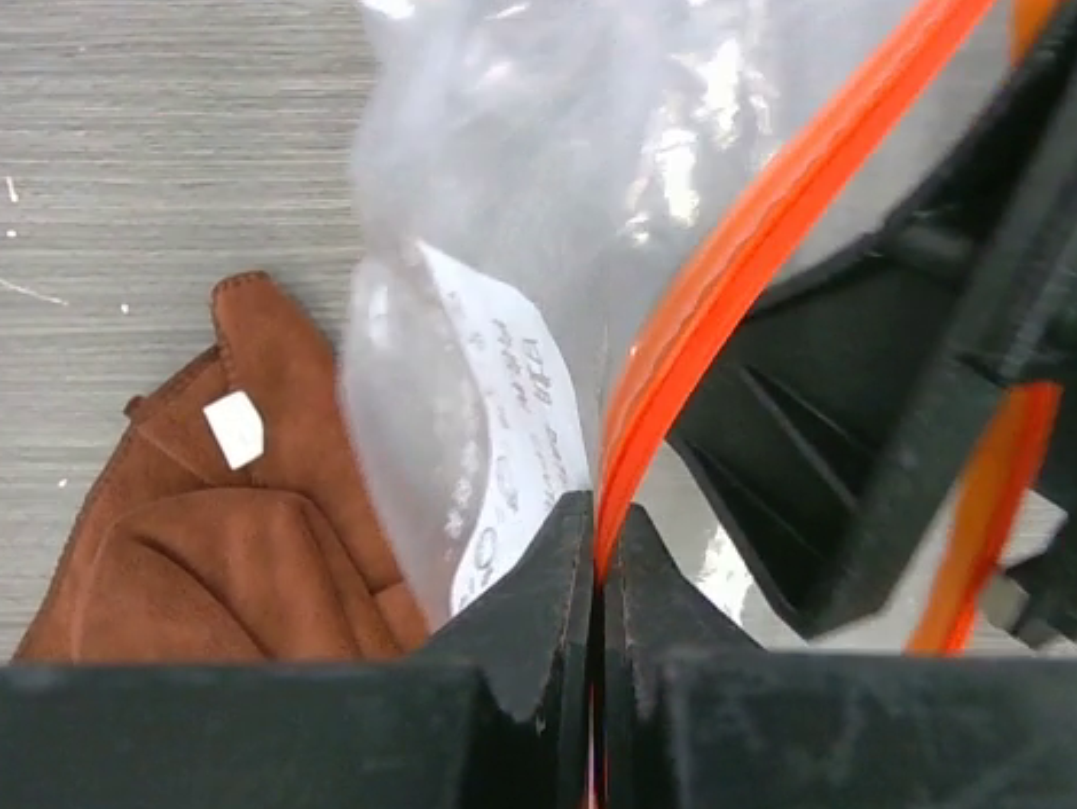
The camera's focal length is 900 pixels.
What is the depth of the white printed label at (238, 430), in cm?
32.6
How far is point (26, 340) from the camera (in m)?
0.354
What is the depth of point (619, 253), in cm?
34.7
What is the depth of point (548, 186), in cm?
35.0
